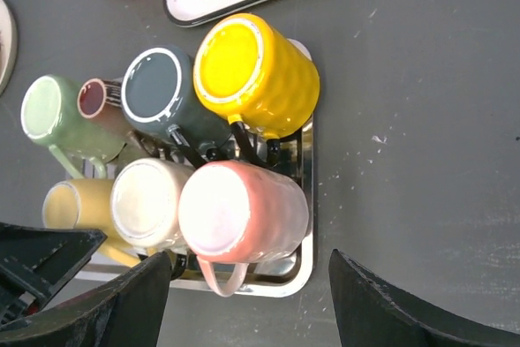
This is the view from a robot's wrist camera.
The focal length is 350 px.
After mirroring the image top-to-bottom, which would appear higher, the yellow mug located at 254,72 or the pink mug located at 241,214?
the pink mug
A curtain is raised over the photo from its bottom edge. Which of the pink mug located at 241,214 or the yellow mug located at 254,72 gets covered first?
the pink mug
